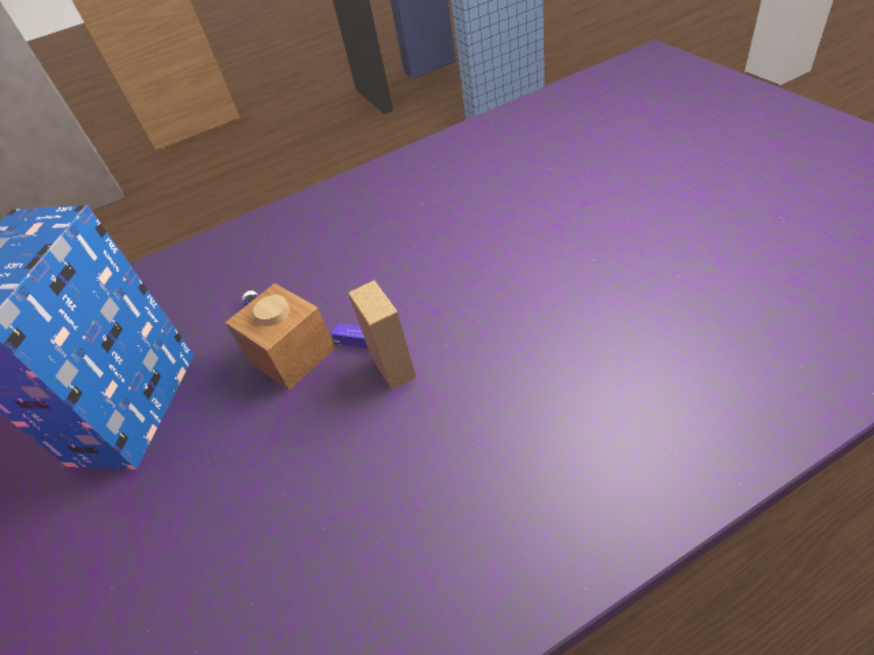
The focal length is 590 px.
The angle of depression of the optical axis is 47 deg.
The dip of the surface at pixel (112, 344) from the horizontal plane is 90 deg.
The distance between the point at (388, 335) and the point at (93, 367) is 25.6 centimeters.
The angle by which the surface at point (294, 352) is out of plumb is 0 deg.
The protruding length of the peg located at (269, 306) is 1.0 centimeters.
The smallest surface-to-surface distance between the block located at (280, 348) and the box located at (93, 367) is 6.9 centimeters.
